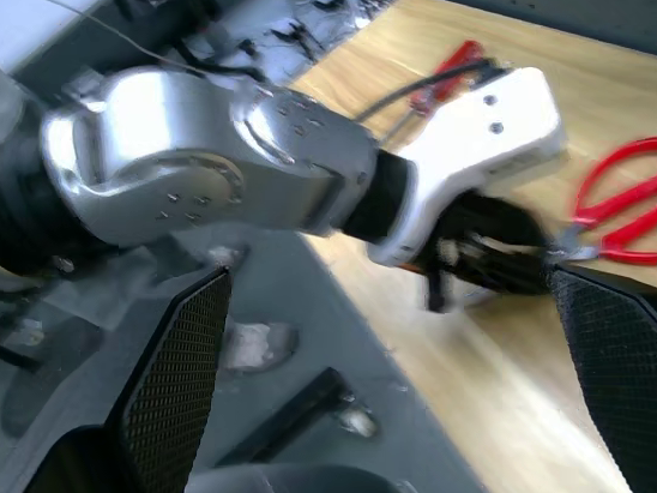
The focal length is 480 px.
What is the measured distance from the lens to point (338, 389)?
3.610 feet

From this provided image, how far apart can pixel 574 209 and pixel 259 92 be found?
8.46 inches

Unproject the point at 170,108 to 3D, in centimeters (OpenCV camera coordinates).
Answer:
(-6.0, -5.3, 18.0)

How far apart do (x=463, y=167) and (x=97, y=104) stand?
154 millimetres

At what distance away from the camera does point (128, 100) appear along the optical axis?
0.601 feet

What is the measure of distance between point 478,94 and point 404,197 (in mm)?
59

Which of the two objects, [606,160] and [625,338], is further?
[606,160]

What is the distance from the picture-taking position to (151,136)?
6.90 inches

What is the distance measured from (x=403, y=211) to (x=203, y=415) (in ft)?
0.530

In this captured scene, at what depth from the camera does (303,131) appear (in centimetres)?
20.3

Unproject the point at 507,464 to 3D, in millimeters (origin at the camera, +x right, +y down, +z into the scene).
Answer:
(92, 112, 240)

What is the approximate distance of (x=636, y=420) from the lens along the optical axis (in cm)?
7.4

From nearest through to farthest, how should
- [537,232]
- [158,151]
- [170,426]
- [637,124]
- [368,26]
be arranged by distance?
[170,426]
[158,151]
[537,232]
[637,124]
[368,26]

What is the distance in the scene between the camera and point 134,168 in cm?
17.6

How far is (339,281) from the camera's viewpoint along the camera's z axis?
0.366 m

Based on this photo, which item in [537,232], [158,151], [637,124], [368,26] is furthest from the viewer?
[368,26]

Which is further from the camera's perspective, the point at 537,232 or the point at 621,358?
the point at 537,232

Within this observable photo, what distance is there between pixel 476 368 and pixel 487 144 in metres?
0.138

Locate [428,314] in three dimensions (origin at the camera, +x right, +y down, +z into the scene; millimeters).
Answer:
(66, 45, 310)

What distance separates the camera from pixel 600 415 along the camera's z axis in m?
0.084

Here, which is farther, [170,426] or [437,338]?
[437,338]

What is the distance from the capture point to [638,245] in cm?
26.6

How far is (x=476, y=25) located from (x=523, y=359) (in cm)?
35.1
